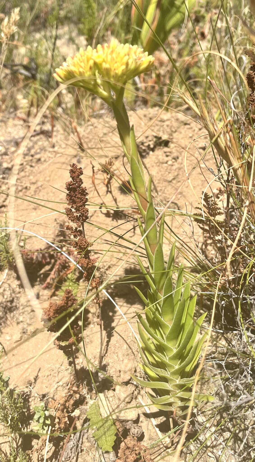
(1) I'm about to grab the thick green leaf at (x=154, y=228). How wide is it?
Solution: 0.2 in
(2) Can you estimate how long the yellow flower cluster at (x=104, y=67) is?
(1) 3.9 in (2) 1.9 in
Solution: (2) 1.9 in
(3) How long is the thick green leaf at (x=154, y=228)?
Solution: 1.0 in
